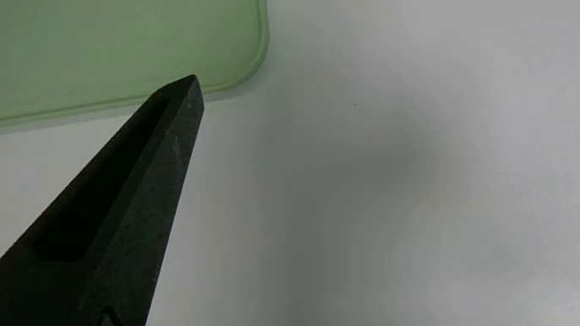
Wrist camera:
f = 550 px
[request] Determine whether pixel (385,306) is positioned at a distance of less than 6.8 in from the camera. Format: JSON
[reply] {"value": false}
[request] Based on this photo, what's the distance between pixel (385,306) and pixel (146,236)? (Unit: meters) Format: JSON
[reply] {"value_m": 0.242}
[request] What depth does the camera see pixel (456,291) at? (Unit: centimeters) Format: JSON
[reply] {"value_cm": 30.4}
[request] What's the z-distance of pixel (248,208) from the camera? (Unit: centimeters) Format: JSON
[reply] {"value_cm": 34.5}
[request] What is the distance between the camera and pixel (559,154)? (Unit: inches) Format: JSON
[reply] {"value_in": 11.4}
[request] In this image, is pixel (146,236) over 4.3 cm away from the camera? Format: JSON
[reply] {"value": true}
